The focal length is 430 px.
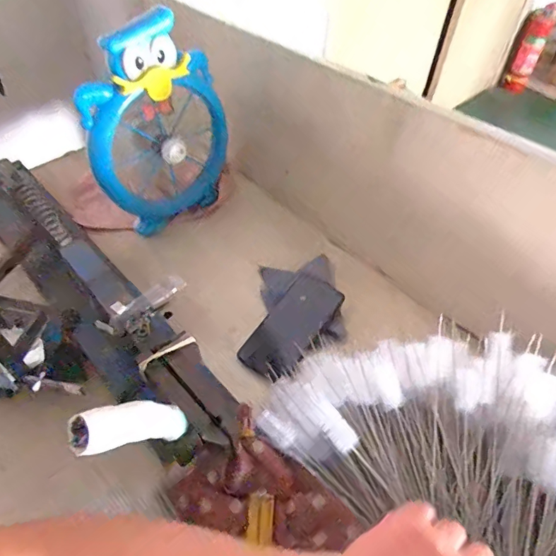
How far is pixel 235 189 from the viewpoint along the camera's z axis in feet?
2.548

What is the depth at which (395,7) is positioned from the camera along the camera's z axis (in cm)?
166.6

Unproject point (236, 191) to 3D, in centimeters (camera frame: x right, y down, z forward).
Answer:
(-7.6, -15.7, 77.6)

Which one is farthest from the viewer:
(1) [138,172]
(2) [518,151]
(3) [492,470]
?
(1) [138,172]

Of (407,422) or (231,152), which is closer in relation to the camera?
(407,422)

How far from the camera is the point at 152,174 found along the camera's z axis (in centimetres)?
71.0

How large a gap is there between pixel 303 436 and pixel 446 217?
1.276 feet

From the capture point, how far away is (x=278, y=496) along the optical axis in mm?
416

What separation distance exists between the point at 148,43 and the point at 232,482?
21.43 inches

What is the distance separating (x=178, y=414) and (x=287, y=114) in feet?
1.919

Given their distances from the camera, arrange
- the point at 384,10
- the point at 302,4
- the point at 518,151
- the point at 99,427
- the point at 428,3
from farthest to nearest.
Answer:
the point at 428,3 > the point at 384,10 > the point at 302,4 > the point at 518,151 > the point at 99,427

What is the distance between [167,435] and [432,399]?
9.75 inches

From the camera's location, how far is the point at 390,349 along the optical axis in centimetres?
42.4

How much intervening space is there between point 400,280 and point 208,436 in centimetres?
44.1

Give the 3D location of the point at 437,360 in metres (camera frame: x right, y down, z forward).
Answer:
(0.148, 0.077, 0.404)

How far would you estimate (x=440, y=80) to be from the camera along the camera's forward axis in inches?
91.29

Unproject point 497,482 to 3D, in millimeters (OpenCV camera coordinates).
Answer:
(203, 190, 405)

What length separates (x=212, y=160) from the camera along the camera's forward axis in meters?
0.778

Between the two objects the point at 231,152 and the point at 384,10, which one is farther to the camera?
the point at 384,10

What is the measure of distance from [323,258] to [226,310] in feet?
0.593

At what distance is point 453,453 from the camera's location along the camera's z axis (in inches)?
16.34

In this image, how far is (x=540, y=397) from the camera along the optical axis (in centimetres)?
38.9

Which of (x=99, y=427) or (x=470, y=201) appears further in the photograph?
(x=470, y=201)
